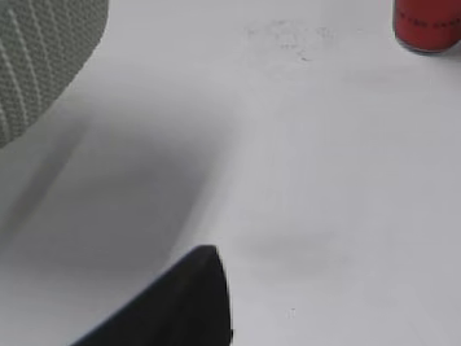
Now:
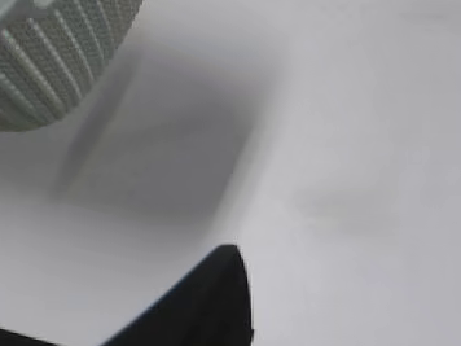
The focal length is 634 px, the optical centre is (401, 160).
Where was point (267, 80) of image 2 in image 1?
[212, 137]
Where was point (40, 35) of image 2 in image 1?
out of view
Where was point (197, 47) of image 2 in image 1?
[142, 109]
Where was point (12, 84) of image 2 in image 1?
out of view
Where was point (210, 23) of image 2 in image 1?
[157, 89]
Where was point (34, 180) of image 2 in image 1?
out of view
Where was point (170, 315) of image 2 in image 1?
on the gripper
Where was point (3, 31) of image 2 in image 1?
out of view
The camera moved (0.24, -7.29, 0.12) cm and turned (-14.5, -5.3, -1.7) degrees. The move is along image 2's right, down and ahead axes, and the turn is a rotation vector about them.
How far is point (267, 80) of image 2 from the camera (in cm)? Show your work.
Same point in image 1: (212, 137)
Lens distortion: small
Corrected for the turn = (212, 137) rotated by (14.5, 5.3, 1.7) degrees = (271, -31)
Disparity in y = -31 - 80 = -111 px
Pixels from centre = -31 - 160 = -191 px
Depth = (focal length * move down - pixels from centre * move ahead) / disparity = (634 * (-7.29) - (-191) * 0.12) / (-111) = (-4621.86 - (-22.92)) / (-111) = -4598.94 / (-111) = 41.4 cm
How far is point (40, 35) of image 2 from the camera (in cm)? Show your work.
Same point in image 1: out of view, so can't triangulate
Depth by eye ≈ 24.9 cm
